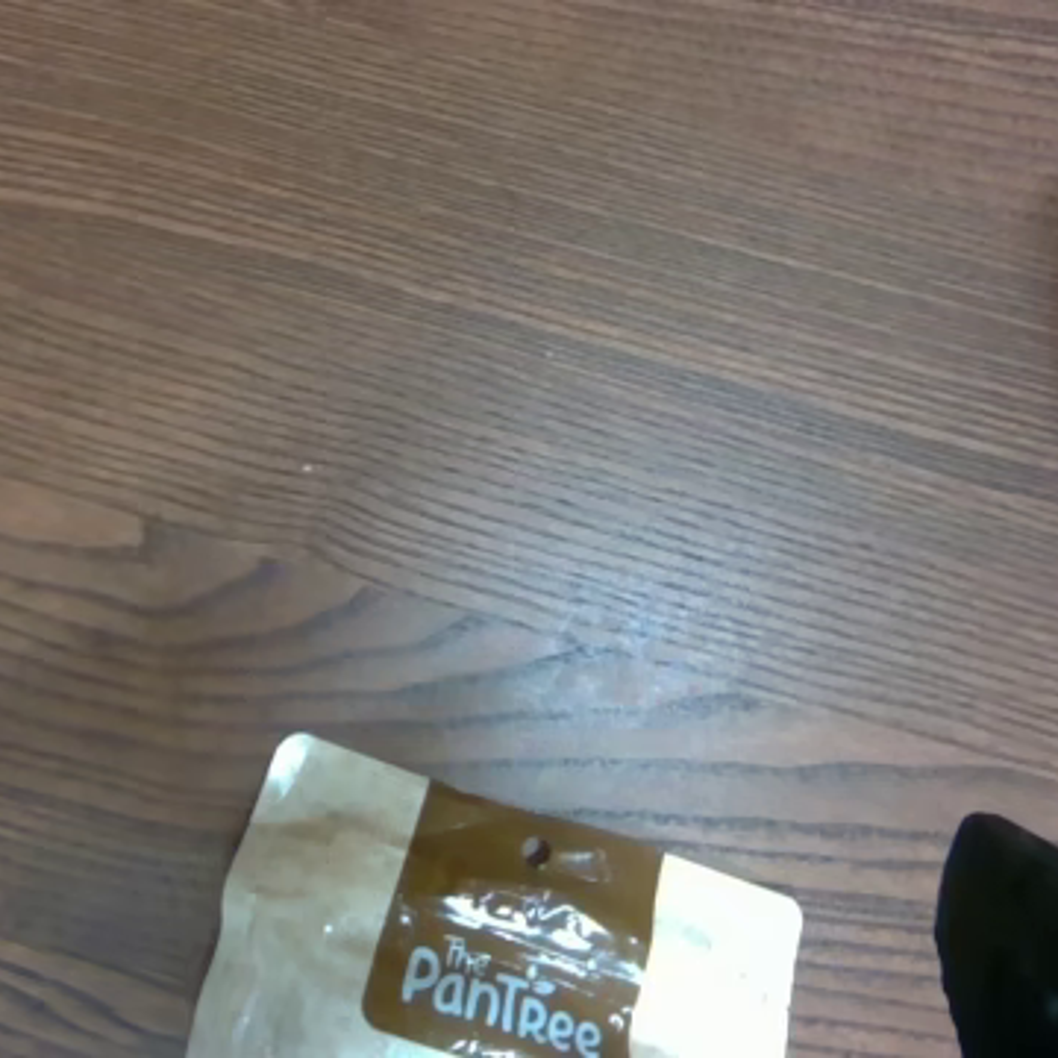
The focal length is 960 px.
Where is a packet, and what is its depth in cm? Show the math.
Position in the image: (456, 924)
Opposite edges: (224, 896), (780, 896)
Apparent size = 780 - 224 = 556 px
Real size ~ 15.5 cm
Distance from the camera = focal length * real size / apparent size = 960 * 15.5 / 556 = 26.8 cm
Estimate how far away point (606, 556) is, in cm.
28.4
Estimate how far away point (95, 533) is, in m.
0.279
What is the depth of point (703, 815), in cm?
27.5
